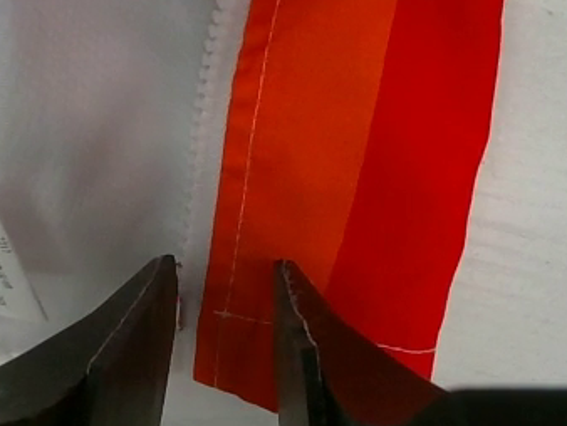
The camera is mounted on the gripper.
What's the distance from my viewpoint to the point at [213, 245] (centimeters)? Approx. 14.8 centimetres
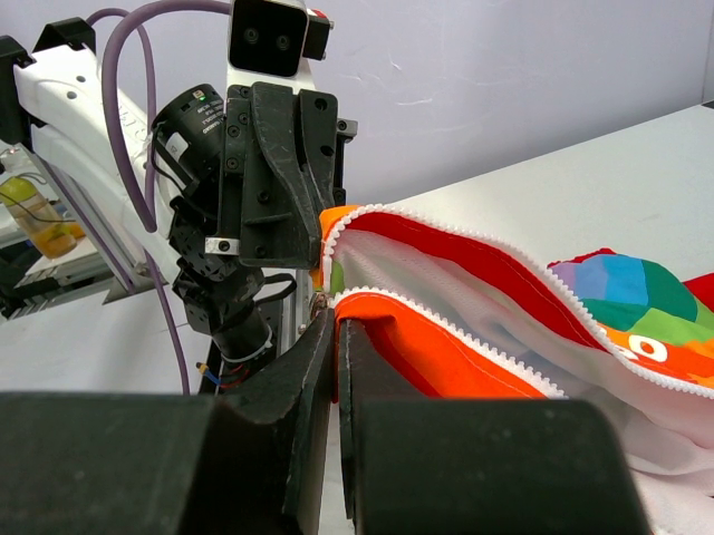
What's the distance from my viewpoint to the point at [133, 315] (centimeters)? Approx. 72.1 centimetres
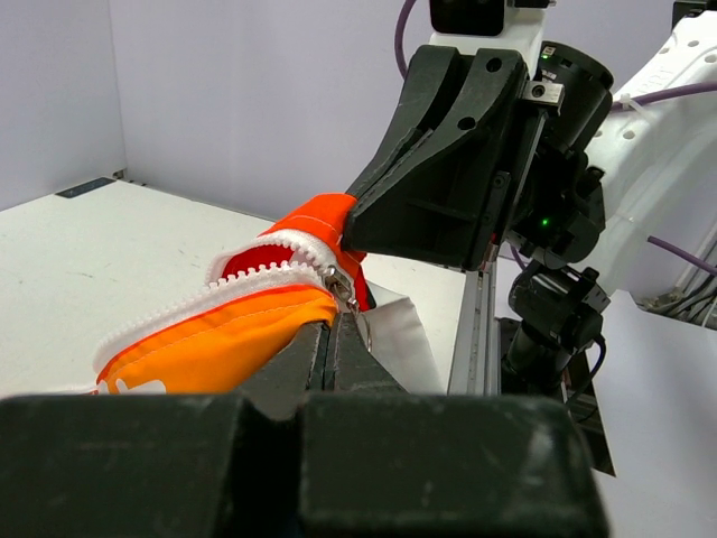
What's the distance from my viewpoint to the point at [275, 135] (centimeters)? Approx. 77.2 centimetres
